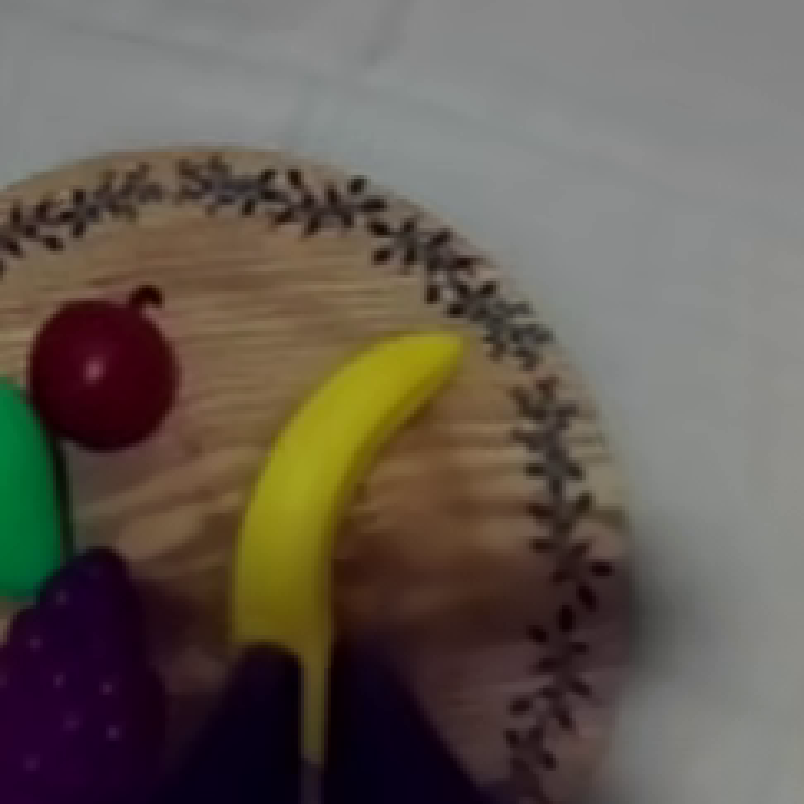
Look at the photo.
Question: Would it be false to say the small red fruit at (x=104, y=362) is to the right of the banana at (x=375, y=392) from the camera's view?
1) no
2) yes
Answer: 2

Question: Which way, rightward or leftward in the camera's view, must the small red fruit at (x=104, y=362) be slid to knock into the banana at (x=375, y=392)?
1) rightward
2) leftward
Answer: 1

